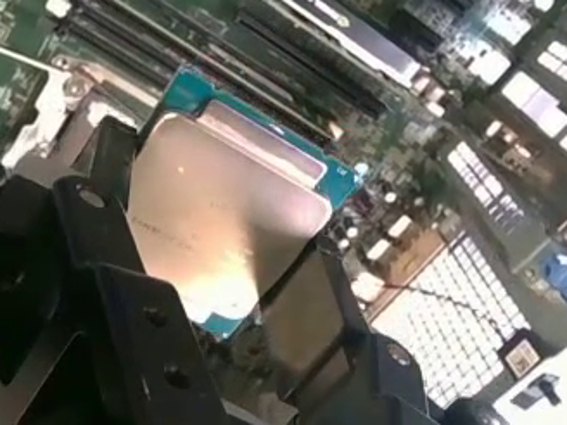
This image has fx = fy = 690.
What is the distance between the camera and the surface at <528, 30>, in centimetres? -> approximately 35.4 cm
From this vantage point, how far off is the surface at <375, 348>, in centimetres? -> approximately 11.9 cm
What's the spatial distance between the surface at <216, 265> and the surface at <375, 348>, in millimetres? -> approximately 43 mm
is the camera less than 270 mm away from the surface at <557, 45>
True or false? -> false
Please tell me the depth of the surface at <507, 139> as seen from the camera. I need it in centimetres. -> approximately 32.9 cm
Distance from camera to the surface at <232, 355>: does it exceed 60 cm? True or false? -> false
